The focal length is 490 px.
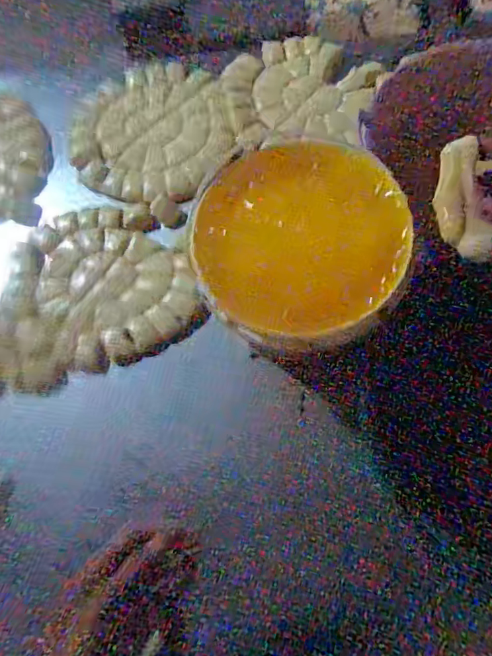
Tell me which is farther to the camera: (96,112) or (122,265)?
(96,112)

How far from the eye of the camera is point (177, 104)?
2.322 ft

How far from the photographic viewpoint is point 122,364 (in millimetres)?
625

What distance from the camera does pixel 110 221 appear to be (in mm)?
671

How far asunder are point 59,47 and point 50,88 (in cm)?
6.0

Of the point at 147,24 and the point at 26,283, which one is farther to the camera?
the point at 147,24

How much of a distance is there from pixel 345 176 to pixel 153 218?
10.31 inches

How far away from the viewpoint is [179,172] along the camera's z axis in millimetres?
679

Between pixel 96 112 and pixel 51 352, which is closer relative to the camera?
pixel 51 352

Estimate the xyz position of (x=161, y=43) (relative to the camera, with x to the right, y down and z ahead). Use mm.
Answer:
(-128, -428, 724)

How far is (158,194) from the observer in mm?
673

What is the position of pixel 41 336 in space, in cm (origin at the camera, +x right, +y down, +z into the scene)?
(-25.3, 0.8, 62.7)

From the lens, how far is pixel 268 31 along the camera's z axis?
2.373 ft

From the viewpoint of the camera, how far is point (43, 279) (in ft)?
2.14

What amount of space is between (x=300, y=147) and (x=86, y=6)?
378 mm

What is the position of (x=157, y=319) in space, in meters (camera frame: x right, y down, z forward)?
(-0.113, -0.013, 0.633)

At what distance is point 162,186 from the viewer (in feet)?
2.22

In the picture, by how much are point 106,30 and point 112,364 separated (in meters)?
0.50

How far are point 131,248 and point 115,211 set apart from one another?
61 mm

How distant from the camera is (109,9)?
27.86 inches

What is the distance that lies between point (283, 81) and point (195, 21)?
16.3 cm
